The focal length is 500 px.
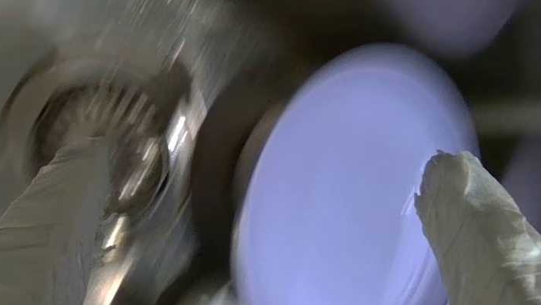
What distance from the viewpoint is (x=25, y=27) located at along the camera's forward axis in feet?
0.87

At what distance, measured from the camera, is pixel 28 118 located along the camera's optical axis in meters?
0.27

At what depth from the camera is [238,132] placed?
1.087 feet

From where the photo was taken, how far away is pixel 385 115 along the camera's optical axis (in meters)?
0.33

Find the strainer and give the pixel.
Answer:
(101, 137)

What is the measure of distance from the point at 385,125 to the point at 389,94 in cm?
2.0

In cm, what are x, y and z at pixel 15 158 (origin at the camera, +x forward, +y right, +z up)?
(26.3, -14.2, -0.3)

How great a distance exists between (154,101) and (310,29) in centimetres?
11.9

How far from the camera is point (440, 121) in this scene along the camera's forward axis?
13.69 inches

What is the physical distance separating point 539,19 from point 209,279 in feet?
0.85

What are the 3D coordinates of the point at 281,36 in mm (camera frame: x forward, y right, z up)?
(345, 6, 78)

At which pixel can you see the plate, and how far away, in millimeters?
(341, 222), 330 millimeters

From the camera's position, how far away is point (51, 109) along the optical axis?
274mm

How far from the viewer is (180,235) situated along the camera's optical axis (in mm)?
311

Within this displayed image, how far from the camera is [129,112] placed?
29.5 cm

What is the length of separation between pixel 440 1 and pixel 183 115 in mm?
174
